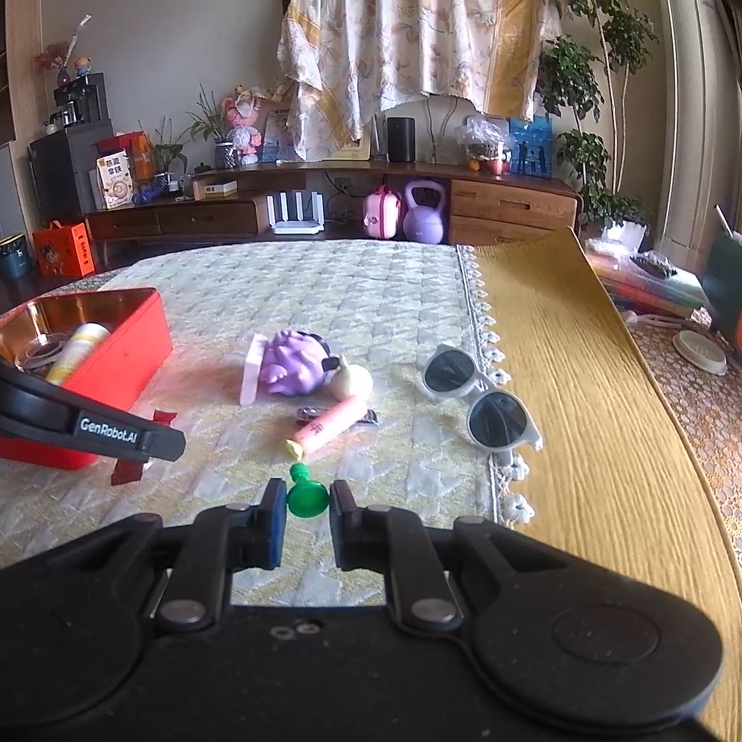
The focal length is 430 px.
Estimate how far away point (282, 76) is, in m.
1.55
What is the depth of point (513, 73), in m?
1.21
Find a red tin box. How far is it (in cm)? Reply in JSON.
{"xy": [117, 372], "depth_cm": 31.2}
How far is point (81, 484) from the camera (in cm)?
26.2
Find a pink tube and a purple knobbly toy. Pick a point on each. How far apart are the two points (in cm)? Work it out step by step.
Pink tube: pixel (345, 413), depth ≈ 28.1 cm
Purple knobbly toy: pixel (294, 362), depth ≈ 30.4 cm
Gap in the image plane ≈ 4.9 cm
Depth gap = 30.4 - 28.1 = 2.3 cm
Straight-line distance = √(gap in the image plane² + depth gap²) = √(4.9² + 2.3²) = 5.4 cm
